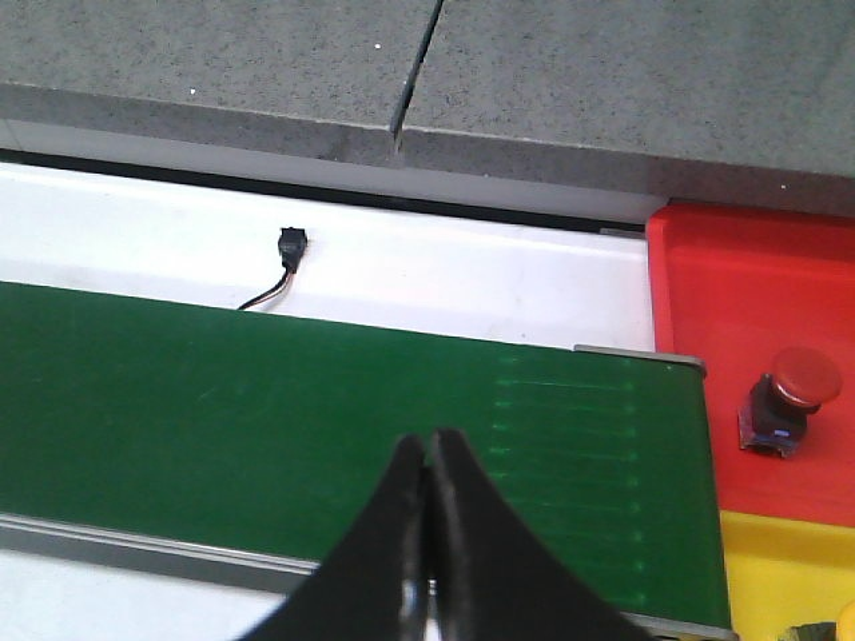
Poking the red button near (806, 374) so it moves away from the image's vertical centre line: left or right side?

Left.

Viewing the camera frame through a mirror by mistake, on which side of the gripper would the red button near (806, 374) seem to be, left or right?

Left.

